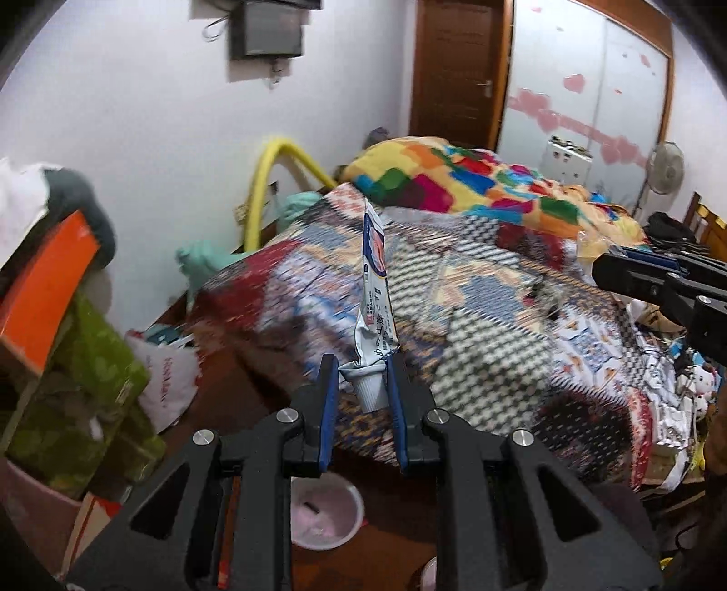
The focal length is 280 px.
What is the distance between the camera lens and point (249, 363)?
0.535 m

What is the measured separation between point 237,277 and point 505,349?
476 mm

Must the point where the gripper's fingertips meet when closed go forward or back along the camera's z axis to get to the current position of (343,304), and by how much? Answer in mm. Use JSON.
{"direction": "forward", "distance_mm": 310}

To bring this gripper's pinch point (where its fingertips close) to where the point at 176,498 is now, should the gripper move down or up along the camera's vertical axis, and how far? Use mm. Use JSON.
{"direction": "down", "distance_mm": 19}

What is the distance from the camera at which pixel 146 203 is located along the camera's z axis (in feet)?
2.372

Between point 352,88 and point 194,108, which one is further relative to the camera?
point 352,88

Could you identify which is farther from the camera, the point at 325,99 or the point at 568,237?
the point at 325,99

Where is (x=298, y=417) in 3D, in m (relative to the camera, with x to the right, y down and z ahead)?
(-0.020, 0.038, 0.078)

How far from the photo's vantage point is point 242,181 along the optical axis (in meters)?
1.121

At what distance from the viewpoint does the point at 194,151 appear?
824 mm

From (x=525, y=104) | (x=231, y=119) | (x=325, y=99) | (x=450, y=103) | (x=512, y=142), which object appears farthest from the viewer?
(x=450, y=103)

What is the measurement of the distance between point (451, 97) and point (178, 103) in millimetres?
2569

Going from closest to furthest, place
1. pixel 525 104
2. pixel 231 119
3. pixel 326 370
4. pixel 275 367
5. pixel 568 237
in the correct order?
pixel 326 370
pixel 275 367
pixel 568 237
pixel 231 119
pixel 525 104

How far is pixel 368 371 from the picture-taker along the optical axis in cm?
11.4

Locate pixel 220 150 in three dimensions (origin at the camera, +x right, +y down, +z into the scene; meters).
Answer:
(-0.594, -0.590, 0.934)

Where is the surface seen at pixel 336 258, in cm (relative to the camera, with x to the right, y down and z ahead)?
(-5.3, -6.6, 52.4)

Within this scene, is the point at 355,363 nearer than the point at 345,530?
Yes

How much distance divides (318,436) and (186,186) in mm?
1128

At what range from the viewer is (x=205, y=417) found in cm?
73.3

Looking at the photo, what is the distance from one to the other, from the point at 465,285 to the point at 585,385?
0.998ft

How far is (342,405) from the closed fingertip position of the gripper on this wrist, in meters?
0.328

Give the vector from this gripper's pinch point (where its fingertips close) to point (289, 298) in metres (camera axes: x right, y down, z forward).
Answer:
(-0.117, -0.026, 0.296)

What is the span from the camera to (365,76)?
1.662 meters

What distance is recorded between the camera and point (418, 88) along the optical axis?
7.546ft

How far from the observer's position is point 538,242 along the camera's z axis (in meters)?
0.642

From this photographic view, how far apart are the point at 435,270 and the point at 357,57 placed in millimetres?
1876

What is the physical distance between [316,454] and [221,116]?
1232mm
